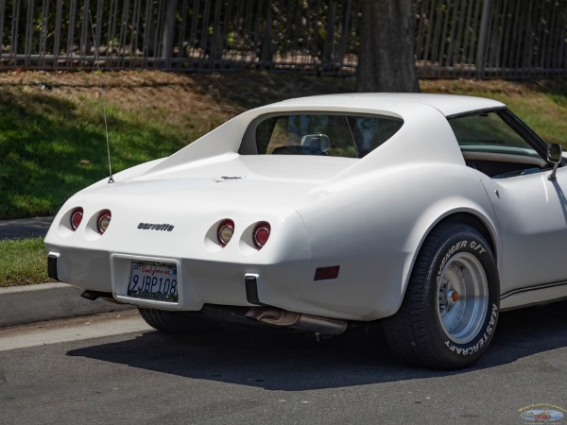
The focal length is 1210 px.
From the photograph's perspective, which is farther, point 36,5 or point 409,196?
point 36,5

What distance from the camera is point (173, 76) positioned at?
1549 cm

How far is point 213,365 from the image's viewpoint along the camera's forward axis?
6348 mm

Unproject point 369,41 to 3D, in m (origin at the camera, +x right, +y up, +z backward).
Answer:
(1.07, 2.14, -15.09)

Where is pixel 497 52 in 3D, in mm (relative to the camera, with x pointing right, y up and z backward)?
(3614, 2705, -20406)

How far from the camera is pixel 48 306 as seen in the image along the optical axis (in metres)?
7.43

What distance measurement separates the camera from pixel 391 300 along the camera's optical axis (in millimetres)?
5906

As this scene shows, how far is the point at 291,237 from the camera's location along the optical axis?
559 centimetres

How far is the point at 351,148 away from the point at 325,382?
4.75 feet

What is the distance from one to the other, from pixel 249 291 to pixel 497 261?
63.7 inches

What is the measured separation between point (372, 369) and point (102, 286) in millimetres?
1448

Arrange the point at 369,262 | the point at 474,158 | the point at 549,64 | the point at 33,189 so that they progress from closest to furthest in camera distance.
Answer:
the point at 369,262
the point at 474,158
the point at 33,189
the point at 549,64

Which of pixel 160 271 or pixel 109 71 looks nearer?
pixel 160 271

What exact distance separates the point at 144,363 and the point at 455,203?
184 centimetres

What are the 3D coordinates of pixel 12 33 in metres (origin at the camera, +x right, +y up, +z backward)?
(-3.14, 2.07, -14.00)

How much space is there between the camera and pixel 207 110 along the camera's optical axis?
1470 cm

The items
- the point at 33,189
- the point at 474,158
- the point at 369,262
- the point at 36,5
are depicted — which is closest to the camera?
the point at 369,262

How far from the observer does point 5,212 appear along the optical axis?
1026 centimetres

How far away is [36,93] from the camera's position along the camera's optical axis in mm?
13422

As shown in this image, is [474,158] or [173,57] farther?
[173,57]

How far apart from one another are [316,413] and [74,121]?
327 inches

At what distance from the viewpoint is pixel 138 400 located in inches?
220

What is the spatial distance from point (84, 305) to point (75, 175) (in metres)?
4.13
